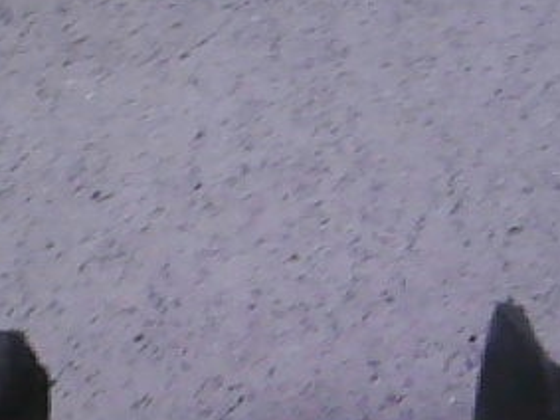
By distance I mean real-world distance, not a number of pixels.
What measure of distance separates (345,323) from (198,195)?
0.212 ft

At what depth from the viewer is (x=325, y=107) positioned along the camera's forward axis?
13.20 inches

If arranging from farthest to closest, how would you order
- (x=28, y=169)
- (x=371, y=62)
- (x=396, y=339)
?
1. (x=371, y=62)
2. (x=28, y=169)
3. (x=396, y=339)

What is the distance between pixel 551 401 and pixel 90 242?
0.226 m

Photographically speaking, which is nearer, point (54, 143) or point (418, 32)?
point (54, 143)

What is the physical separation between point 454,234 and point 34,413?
22.2 centimetres

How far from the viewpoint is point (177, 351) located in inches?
11.69

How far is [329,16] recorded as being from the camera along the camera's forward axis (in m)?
0.352

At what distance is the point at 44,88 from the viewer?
1.105ft

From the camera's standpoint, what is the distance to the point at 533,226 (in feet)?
1.041

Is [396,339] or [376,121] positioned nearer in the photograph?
[396,339]

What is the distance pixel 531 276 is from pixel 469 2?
10.8cm

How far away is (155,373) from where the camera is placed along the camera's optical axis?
11.57 inches

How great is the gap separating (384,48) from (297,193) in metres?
0.067

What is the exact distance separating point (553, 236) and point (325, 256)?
0.075 m

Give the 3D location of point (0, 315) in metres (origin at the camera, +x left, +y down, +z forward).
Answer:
(0.086, 0.033, 0.301)

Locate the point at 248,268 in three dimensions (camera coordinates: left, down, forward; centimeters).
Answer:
(1.0, 1.9, 30.9)

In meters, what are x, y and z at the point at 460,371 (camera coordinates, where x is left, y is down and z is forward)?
(-0.055, 0.049, 0.296)

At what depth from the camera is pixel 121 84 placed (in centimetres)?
33.8

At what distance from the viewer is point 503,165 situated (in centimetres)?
32.7

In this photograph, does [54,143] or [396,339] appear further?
[54,143]

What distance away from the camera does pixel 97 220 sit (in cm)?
31.5

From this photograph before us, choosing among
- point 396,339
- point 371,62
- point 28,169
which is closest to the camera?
point 396,339
